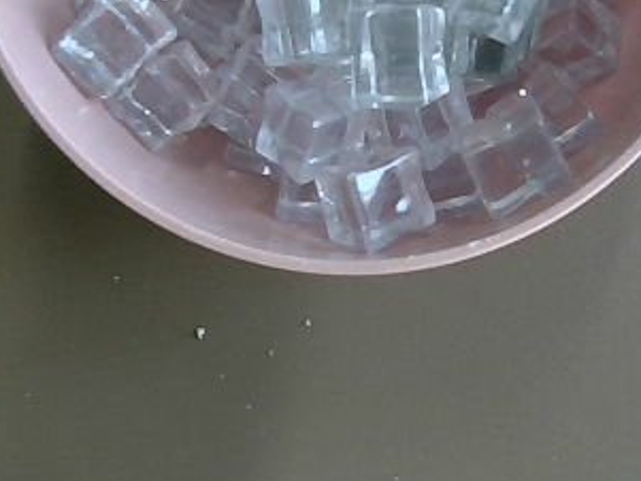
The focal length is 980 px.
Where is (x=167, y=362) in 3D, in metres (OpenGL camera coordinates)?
(-0.054, -0.043, -0.349)

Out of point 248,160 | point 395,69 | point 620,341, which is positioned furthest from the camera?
point 620,341

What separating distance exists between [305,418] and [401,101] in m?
0.134

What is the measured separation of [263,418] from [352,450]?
0.109 feet

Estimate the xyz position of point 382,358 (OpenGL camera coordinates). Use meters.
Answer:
(0.022, -0.041, -0.341)

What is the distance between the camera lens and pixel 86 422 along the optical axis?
35.1cm

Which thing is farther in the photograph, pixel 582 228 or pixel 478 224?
pixel 582 228

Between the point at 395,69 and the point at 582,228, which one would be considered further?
the point at 582,228

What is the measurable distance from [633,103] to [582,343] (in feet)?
0.332

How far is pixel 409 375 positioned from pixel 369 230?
0.309ft

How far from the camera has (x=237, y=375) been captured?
346mm

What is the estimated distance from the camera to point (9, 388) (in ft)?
1.162

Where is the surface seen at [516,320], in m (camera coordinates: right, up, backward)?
(0.068, -0.028, -0.337)

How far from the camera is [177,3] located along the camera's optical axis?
29.3 cm

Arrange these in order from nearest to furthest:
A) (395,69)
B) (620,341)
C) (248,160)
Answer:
(395,69)
(248,160)
(620,341)

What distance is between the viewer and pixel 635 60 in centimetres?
28.4

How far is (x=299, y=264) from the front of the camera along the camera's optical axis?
0.807 feet

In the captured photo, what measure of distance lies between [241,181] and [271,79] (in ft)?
0.131

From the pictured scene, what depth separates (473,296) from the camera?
1.110 feet

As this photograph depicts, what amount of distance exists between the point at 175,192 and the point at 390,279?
0.321ft

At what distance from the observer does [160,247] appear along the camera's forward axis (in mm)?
350

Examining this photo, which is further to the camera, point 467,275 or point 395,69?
point 467,275

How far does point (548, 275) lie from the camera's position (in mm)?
336
